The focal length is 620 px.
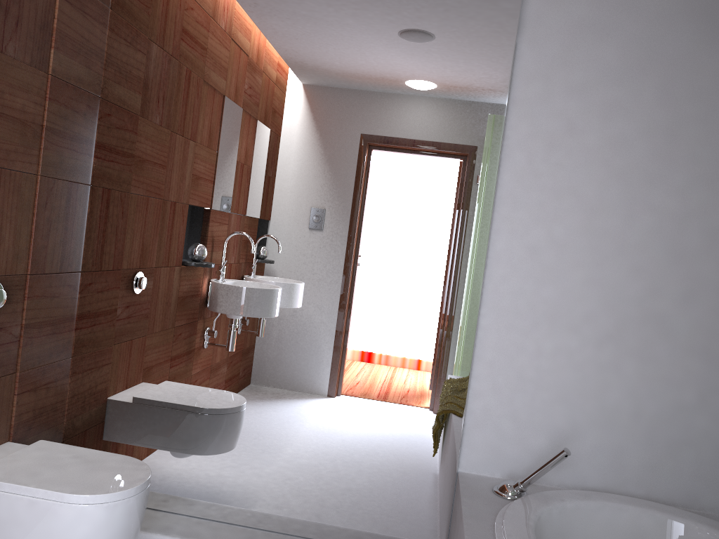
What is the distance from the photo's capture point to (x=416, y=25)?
2104mm

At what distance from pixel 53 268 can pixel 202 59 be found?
89 centimetres

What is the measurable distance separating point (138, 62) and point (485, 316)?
1.52 meters

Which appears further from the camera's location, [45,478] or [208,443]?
[208,443]

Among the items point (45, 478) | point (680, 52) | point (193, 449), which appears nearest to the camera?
point (45, 478)

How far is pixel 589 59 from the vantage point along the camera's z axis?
2.06m

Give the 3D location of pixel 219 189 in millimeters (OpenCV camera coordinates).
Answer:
(-496, -285, 2204)

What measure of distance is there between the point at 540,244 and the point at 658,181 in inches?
16.9

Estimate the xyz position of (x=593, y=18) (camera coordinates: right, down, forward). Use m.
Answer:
(0.77, -0.83, 2.05)

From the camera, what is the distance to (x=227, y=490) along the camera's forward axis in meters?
2.23

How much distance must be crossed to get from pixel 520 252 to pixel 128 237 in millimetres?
1386

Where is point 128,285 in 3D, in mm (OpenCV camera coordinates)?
(-835, 60, 2254)

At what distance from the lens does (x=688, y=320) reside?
6.70 feet

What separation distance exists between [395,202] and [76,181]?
1.11m

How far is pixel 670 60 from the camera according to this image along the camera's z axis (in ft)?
6.66

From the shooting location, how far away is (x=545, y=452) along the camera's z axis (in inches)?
83.1

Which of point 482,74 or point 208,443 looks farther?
point 208,443

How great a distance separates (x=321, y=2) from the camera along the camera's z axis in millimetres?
2141

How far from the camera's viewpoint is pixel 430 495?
2141 millimetres

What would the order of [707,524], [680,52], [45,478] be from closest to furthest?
1. [45,478]
2. [707,524]
3. [680,52]

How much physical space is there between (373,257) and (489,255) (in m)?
0.40

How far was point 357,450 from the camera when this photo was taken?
217 cm
